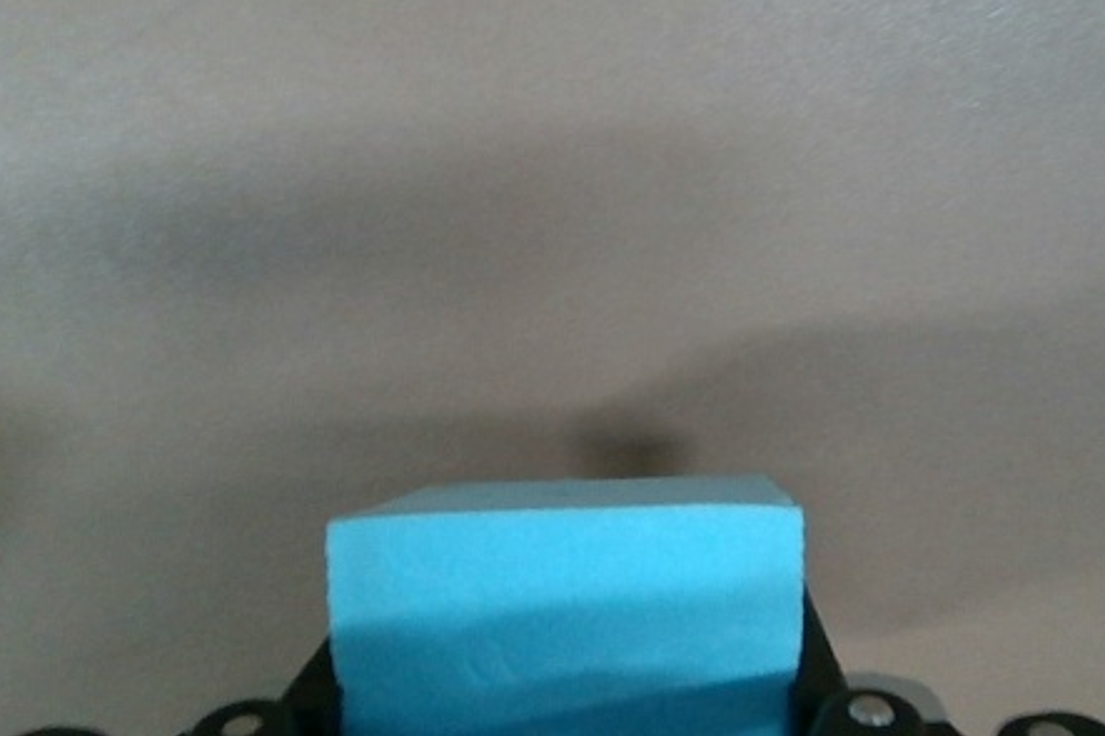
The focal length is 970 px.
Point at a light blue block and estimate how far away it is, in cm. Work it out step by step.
Location: (569, 654)
Endpoints: (337, 667), (794, 667)
Span in the image = 794 - 337 = 457 px
True span ≈ 5.8 cm
Depth = focal length * true span / span in the image = 970 * 5.8 / 457 = 12.3 cm
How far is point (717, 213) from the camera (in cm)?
20.9
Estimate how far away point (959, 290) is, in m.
0.211
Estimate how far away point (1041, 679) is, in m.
0.226
